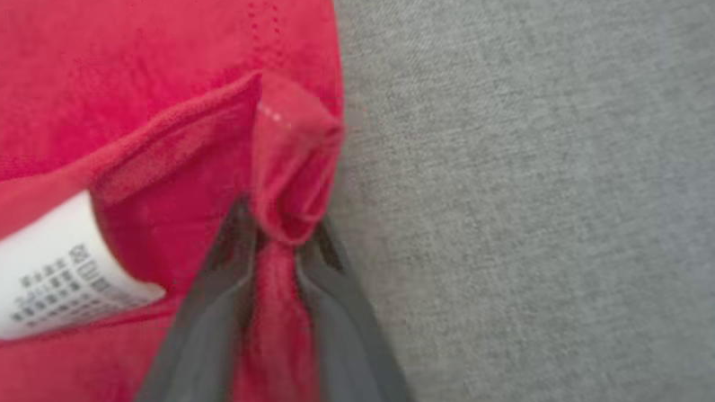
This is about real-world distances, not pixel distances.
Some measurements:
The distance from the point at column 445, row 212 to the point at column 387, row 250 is 1.5cm.
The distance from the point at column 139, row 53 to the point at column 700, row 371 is 13.9cm.
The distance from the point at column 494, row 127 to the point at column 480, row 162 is 0.9cm.
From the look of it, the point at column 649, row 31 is 11.3cm from the camera.
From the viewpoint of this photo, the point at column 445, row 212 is 9.9cm away.
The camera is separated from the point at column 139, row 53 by 9.7cm.
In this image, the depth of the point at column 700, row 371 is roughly 9.7cm.
